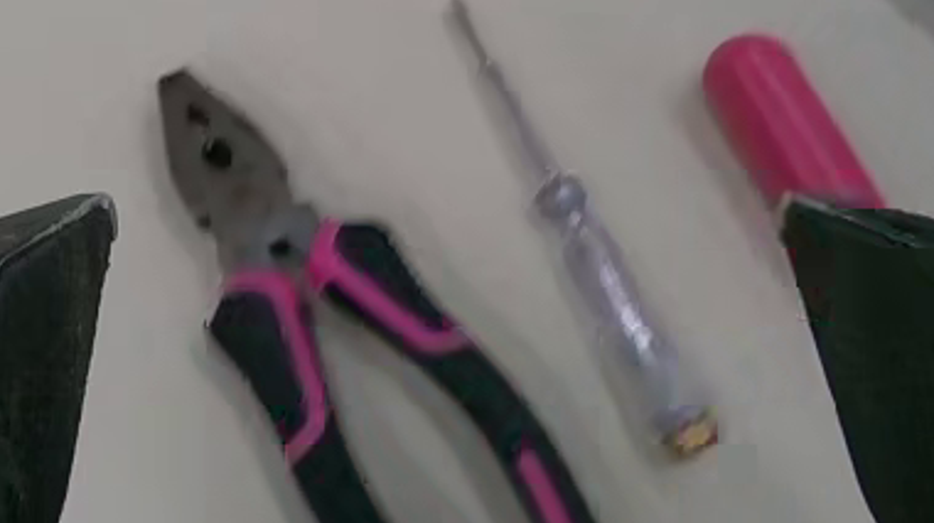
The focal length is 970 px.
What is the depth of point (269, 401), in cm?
21.3
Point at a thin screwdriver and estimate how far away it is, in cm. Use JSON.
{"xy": [684, 423], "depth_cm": 21.7}
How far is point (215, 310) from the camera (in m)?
0.224
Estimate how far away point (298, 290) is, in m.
0.221
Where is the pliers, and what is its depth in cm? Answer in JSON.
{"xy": [283, 254], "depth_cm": 22.8}
